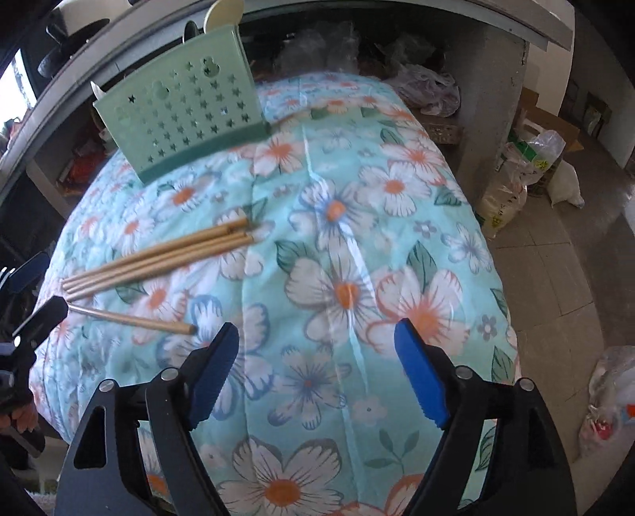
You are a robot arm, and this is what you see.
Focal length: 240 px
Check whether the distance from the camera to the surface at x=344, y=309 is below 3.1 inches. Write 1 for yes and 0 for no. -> 0
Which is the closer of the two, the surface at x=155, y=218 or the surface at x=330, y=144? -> the surface at x=155, y=218
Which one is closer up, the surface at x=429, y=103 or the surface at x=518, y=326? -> the surface at x=429, y=103
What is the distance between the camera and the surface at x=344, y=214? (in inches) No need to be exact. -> 7 inches
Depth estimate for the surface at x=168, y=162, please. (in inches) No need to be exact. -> 9 inches
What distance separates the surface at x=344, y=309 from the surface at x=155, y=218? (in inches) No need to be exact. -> 7 inches
